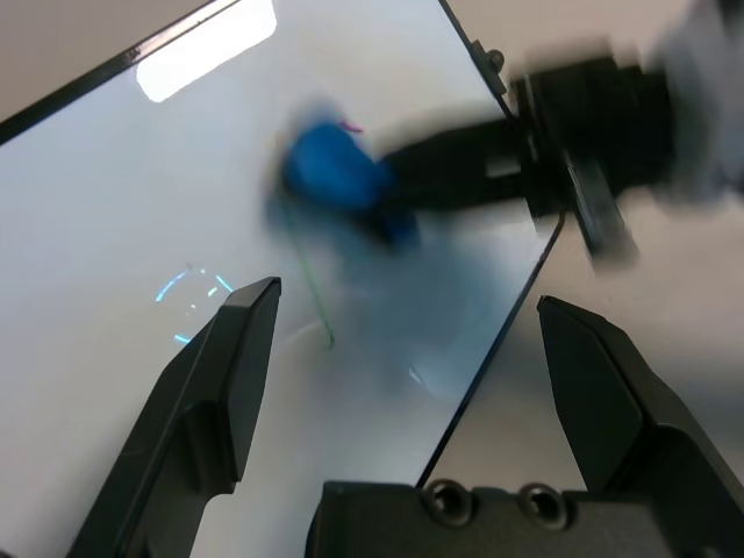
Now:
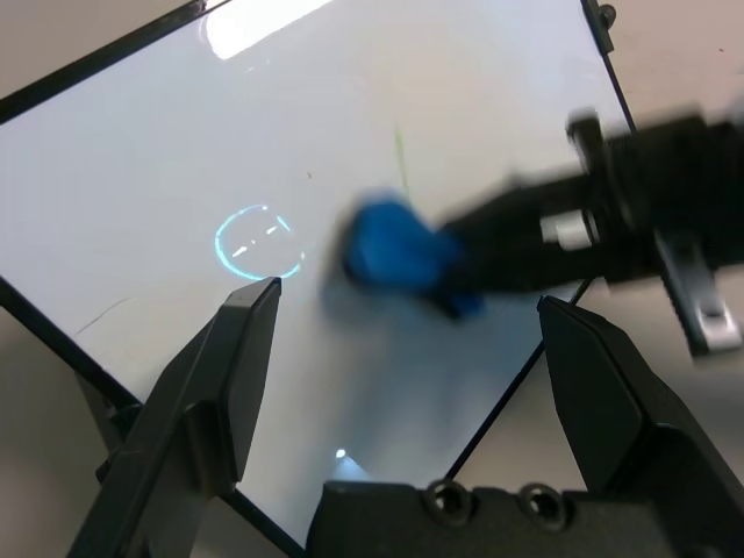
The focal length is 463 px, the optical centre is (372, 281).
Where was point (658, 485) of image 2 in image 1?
on the gripper
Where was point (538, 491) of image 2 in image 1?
on the gripper
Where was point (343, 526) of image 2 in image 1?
on the gripper
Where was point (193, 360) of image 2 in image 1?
on the gripper
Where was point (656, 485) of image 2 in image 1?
on the gripper
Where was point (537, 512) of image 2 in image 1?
on the gripper
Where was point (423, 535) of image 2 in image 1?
on the gripper
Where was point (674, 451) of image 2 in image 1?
on the gripper
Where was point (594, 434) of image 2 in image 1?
on the gripper
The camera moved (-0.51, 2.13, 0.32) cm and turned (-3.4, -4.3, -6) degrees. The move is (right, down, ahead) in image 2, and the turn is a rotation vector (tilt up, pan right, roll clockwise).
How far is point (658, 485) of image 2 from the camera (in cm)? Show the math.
In image 1: it moves with the camera, so can't triangulate
Estimated depth ≈ 8.1 cm
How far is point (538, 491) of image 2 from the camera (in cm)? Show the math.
In image 1: it moves with the camera, so can't triangulate
Estimated depth ≈ 6.1 cm
